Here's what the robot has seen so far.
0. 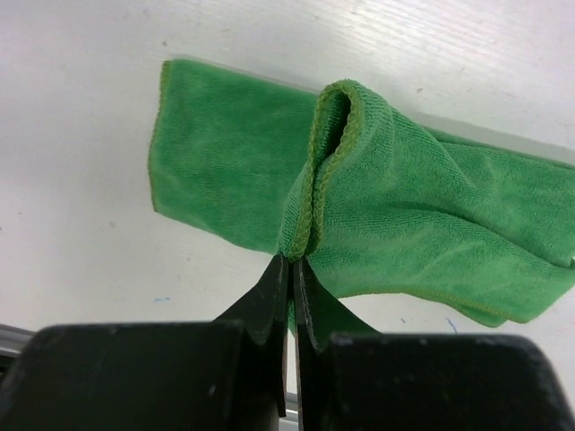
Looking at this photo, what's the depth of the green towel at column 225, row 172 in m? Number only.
0.250
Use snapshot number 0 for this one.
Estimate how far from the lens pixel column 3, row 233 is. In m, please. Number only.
0.288
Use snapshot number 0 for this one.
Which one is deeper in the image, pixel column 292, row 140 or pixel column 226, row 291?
pixel column 226, row 291
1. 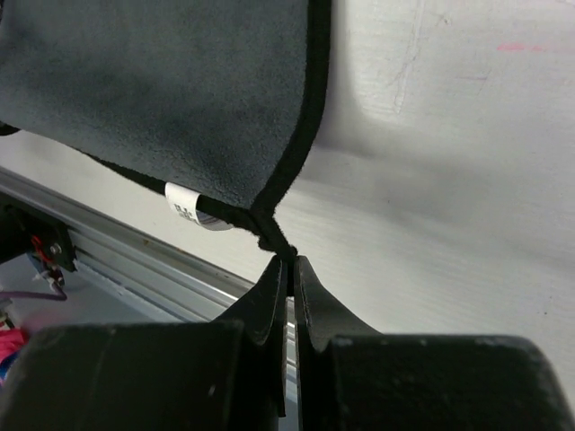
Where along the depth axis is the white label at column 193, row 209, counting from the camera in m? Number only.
0.156
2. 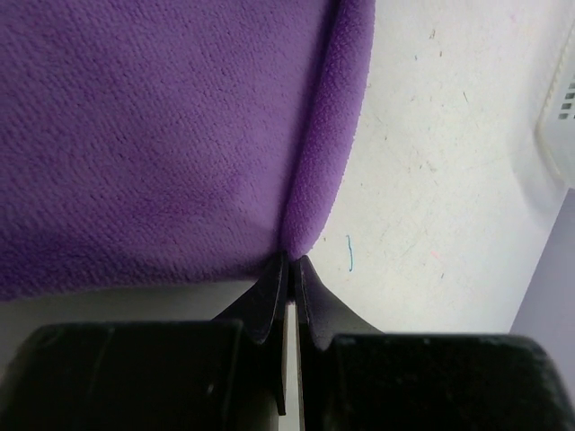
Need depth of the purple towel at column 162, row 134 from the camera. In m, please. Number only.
0.114
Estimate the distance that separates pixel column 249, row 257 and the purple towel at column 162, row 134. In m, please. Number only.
0.059
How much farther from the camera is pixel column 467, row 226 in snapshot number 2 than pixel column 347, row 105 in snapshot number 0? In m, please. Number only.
0.167
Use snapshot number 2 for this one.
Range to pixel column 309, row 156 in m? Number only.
0.153
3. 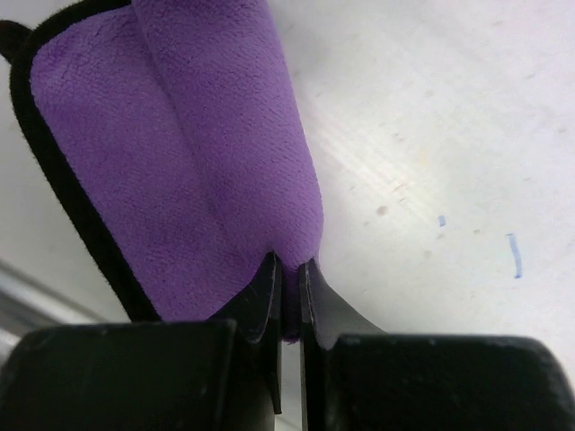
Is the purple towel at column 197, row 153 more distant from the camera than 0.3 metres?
Nope.
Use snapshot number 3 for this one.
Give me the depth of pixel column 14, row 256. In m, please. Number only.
0.158
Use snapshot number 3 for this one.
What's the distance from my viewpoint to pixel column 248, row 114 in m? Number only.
0.128
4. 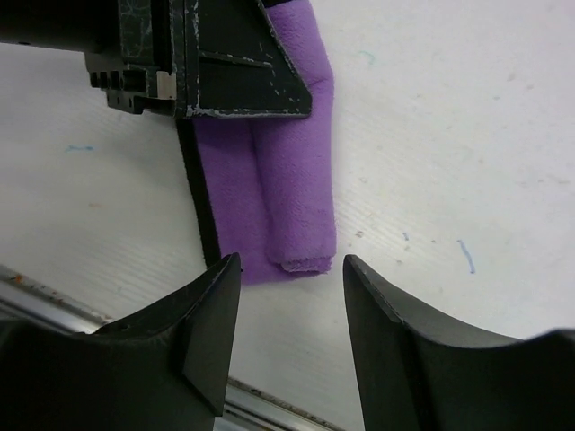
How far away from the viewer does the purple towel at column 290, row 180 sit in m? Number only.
0.194
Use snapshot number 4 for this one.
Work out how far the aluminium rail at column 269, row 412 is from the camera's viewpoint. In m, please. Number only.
0.216
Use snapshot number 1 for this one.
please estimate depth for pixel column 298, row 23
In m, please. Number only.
0.159
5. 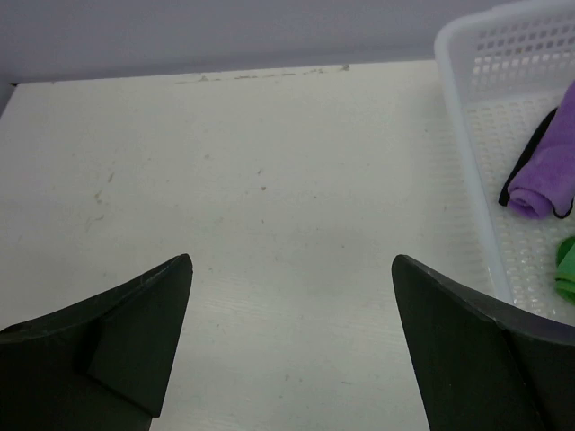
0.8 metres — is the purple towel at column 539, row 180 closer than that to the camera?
Yep.
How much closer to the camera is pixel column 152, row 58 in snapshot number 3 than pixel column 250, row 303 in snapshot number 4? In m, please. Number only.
0.092
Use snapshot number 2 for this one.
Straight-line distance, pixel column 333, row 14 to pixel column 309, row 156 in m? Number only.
0.061
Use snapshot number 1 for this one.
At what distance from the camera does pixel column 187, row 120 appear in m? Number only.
0.197
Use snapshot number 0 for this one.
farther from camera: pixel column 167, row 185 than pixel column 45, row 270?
Nope.
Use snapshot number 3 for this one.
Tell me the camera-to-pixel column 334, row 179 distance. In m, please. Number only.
0.167
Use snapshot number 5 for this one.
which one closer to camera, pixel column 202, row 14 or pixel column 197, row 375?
pixel column 197, row 375
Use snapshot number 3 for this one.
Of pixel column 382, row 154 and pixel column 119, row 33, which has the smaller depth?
pixel column 119, row 33
